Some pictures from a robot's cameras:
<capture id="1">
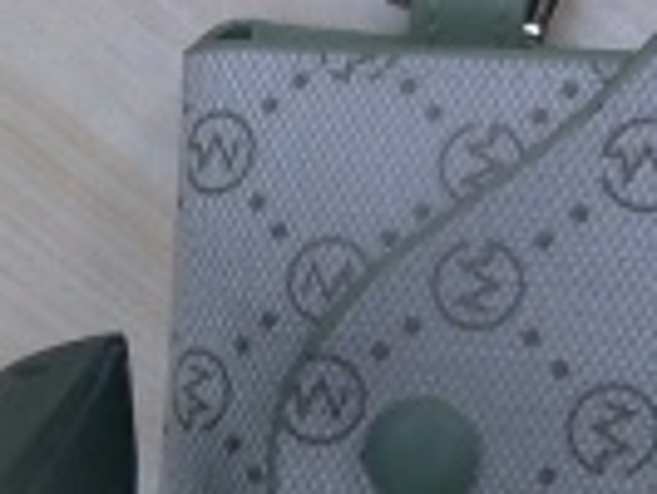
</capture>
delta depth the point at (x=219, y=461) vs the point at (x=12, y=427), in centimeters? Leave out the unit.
2.7
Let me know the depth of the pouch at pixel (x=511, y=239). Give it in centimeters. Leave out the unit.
9.8
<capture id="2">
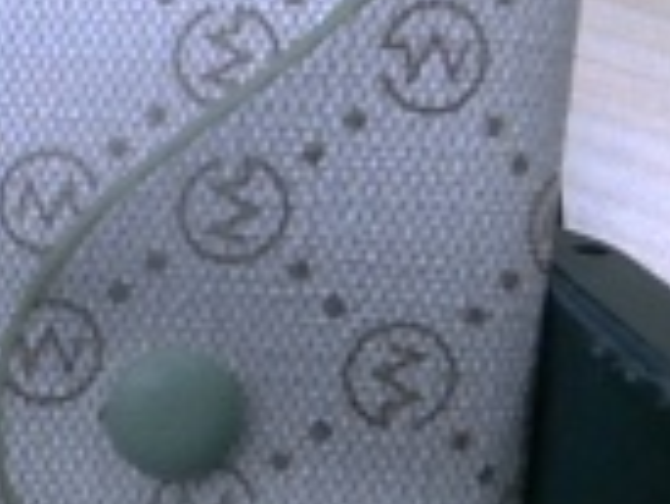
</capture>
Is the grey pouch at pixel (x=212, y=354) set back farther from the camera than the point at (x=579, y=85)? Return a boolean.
False
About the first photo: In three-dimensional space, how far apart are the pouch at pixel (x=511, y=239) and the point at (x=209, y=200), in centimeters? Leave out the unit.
3.2
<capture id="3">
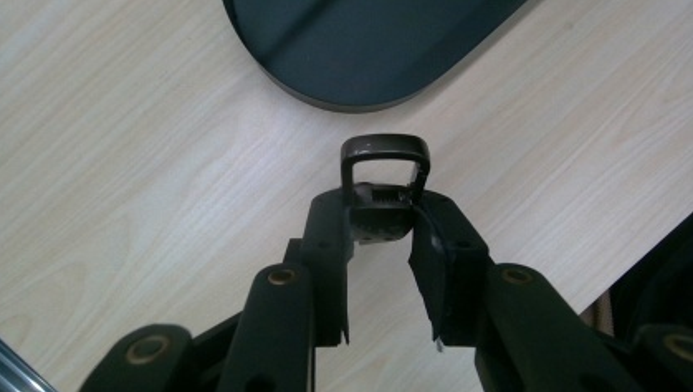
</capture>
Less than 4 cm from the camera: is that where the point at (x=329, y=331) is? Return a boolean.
False
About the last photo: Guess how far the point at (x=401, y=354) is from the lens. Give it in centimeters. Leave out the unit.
24.1
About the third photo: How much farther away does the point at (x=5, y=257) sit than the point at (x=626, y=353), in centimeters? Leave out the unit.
16.6
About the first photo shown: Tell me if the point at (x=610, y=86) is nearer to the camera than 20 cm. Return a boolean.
True
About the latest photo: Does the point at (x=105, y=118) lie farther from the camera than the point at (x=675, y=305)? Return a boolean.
False
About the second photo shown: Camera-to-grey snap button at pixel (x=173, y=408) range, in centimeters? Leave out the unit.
7.8
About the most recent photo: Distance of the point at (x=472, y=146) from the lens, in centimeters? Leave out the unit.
23.4
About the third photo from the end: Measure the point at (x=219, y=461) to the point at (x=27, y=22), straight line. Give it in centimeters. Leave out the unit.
6.5
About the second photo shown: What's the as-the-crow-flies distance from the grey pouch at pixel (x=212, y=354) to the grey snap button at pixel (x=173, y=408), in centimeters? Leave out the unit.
0.5
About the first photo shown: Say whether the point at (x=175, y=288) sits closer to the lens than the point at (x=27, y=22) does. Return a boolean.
True
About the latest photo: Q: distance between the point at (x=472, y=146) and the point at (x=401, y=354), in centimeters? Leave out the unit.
14.7
